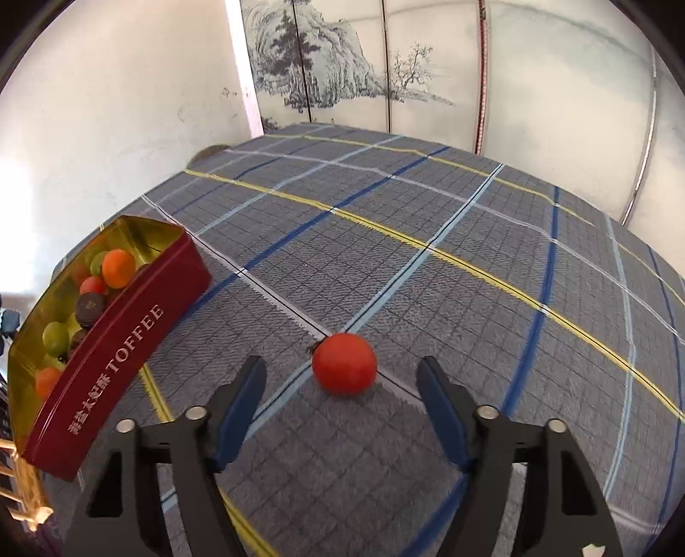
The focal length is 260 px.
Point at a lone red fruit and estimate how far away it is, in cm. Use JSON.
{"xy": [345, 363], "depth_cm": 11.6}
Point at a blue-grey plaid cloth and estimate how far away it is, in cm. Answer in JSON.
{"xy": [471, 257], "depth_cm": 19.1}
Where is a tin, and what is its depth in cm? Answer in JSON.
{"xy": [124, 351], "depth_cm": 12.9}
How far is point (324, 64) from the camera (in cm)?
89.6
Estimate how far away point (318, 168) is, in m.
0.34
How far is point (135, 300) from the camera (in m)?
0.13
